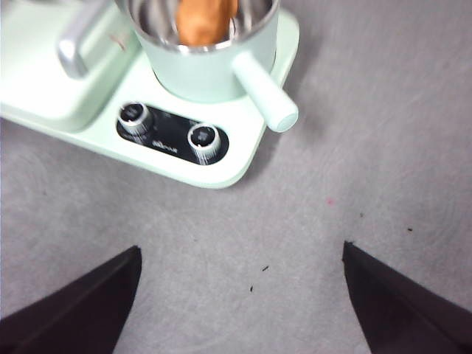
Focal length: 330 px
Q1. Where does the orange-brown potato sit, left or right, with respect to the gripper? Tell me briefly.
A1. Easy: left.

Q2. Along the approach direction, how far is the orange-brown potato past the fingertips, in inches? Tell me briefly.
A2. Close to 10.4 in.

